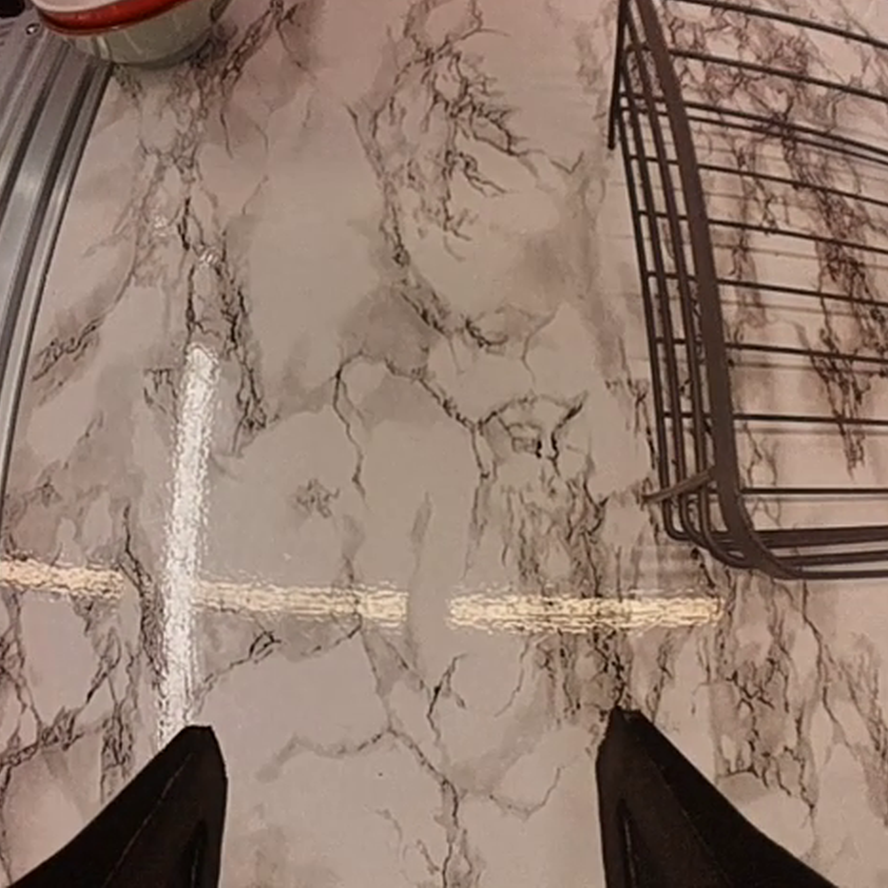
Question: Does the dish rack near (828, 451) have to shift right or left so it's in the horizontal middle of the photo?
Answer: Left.

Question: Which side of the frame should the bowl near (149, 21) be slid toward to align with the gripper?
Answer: Right.

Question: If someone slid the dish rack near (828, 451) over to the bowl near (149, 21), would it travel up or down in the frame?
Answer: Up.

